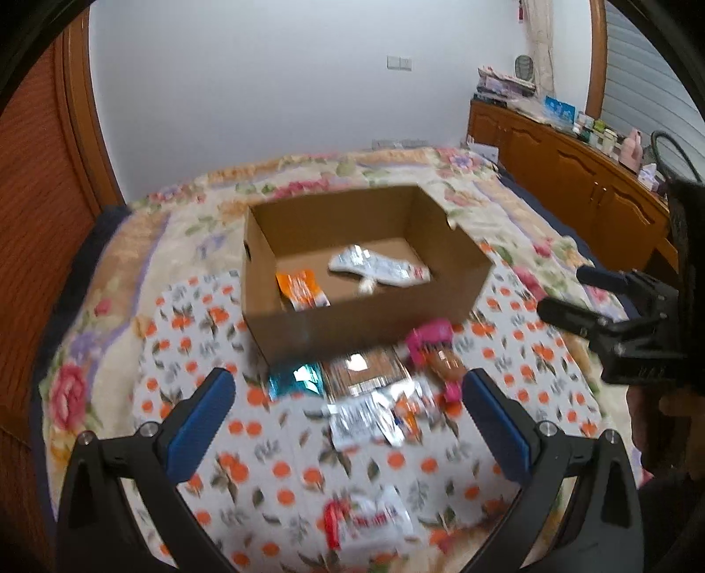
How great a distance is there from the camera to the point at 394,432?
0.282 meters

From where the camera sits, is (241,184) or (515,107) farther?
(515,107)

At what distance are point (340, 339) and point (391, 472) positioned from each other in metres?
0.174

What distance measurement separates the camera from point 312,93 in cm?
131.1

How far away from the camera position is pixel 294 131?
147.1cm

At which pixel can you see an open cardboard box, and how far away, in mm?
(353,326), 314 mm

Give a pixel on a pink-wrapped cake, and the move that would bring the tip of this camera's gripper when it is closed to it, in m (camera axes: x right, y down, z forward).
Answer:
[434, 353], offset (0.111, 0.044, 0.207)

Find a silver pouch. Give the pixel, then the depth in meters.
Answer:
(370, 417), 0.291 meters

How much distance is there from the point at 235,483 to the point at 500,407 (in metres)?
0.306

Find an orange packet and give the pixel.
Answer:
(302,289)

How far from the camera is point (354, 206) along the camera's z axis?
46.7 cm

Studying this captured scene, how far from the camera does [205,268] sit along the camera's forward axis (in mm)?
529

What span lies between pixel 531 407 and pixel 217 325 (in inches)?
19.48

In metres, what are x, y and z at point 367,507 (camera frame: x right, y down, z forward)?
(0.019, 0.231, 0.225)

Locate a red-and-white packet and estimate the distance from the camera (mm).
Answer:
(366,522), 207 mm

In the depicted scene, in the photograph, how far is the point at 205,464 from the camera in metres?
0.248

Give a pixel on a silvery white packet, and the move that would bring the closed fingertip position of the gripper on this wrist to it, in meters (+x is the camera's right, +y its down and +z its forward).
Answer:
(379, 267), offset (0.051, -0.078, 0.329)

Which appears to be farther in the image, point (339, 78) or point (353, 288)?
point (339, 78)

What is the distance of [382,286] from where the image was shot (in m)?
0.454

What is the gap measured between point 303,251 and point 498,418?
0.466 meters

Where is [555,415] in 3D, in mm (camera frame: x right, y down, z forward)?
(304, 182, 283)

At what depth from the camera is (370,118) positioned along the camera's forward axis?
1.519 metres

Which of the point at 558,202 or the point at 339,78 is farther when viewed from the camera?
the point at 339,78
